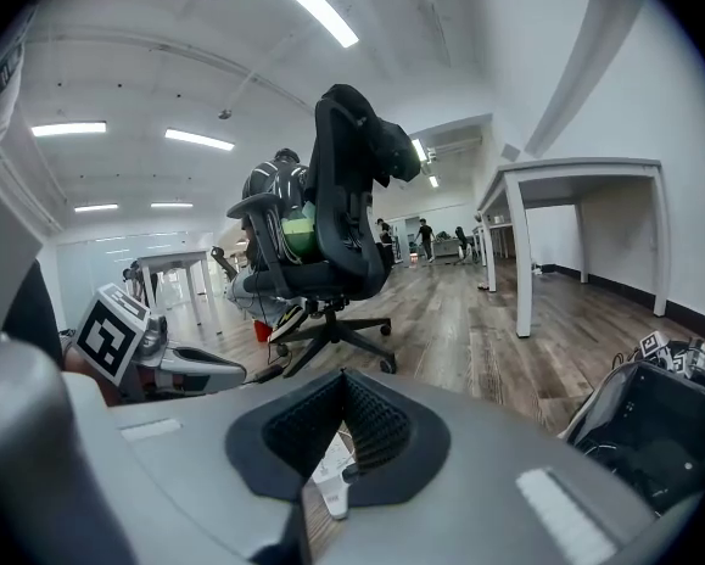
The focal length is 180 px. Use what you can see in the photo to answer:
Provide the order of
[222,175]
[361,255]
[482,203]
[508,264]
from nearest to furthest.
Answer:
[361,255]
[482,203]
[508,264]
[222,175]

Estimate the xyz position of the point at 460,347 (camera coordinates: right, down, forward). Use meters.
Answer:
(0.491, 0.296, 0.739)

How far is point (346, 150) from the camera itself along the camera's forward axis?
59.6 cm

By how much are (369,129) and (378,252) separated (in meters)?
0.522

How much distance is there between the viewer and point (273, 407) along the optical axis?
6.2 cm

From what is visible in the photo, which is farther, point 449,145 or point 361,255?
point 449,145

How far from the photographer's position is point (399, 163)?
631 mm

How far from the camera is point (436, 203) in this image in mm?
4892

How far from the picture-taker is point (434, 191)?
4.806 metres

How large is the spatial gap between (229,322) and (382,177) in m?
2.084

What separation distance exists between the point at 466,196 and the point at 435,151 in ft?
5.323

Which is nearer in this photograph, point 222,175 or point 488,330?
point 488,330

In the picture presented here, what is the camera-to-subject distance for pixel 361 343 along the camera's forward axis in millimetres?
735

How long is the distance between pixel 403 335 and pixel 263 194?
37.18 inches

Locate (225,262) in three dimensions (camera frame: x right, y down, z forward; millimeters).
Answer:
(-1901, -299, 2406)

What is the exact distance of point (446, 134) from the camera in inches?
121.08

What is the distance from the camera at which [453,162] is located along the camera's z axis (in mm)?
4284

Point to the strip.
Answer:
(328,473)
